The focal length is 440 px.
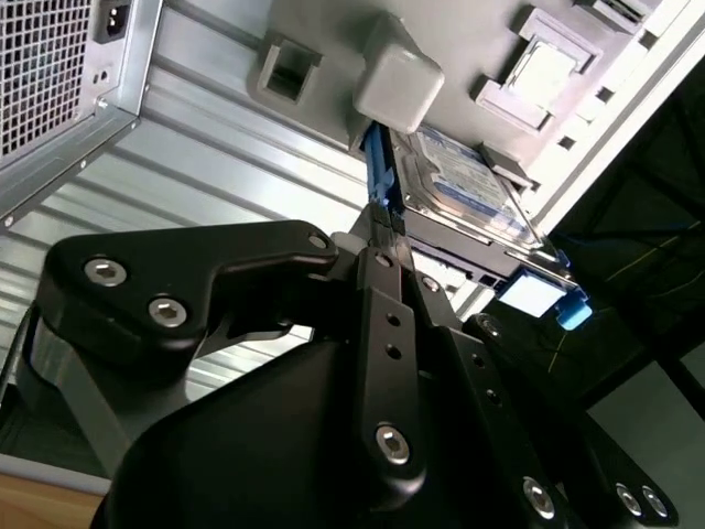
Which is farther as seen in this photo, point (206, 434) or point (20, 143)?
point (20, 143)

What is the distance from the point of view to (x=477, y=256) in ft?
0.670

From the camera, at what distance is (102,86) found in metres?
0.271

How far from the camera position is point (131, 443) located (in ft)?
0.203

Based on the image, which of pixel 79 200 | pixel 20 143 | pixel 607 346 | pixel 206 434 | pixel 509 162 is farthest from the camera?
pixel 607 346

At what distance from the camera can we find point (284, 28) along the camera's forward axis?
0.929 ft

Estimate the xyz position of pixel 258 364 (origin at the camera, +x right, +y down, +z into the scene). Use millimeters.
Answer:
(-100, 110, 470)

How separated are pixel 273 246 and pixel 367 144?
191 mm

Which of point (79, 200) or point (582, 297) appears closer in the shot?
point (582, 297)

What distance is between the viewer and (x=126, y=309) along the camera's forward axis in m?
0.068

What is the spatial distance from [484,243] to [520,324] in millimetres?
1461

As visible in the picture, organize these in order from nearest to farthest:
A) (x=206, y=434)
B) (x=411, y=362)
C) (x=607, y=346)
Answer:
(x=206, y=434) → (x=411, y=362) → (x=607, y=346)

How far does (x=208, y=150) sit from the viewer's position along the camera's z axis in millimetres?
336

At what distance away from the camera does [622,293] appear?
1.459 meters

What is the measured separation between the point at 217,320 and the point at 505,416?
62mm

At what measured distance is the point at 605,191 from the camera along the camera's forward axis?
48.45 inches

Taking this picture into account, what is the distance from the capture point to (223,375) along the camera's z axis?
18.94 inches

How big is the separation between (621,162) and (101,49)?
1.294m

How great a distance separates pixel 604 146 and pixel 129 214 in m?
0.389

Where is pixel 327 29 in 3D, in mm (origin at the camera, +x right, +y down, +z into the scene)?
(-15, -153, 283)

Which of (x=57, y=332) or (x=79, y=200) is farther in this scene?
(x=79, y=200)

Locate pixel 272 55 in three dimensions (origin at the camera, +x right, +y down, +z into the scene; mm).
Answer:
(-46, -122, 255)

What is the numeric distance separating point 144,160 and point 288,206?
117 millimetres
